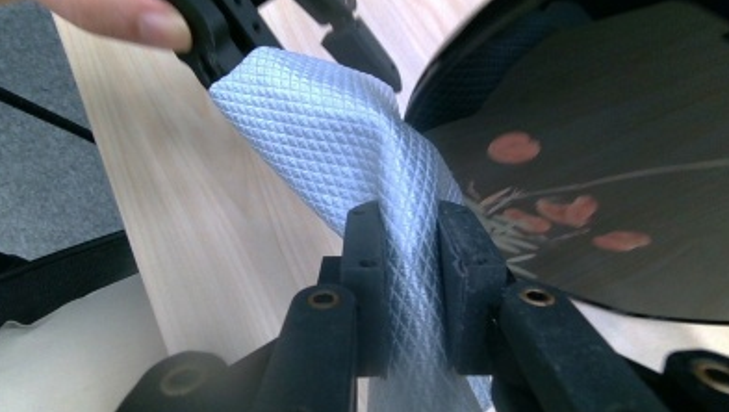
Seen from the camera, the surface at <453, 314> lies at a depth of 7.3 cm.
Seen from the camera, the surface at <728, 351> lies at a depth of 22.2 cm.
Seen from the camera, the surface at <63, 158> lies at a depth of 97.3 cm.
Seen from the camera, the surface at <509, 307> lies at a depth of 6.2 cm.
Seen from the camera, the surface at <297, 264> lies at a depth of 23.9 cm.
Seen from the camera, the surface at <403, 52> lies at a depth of 27.7 cm.
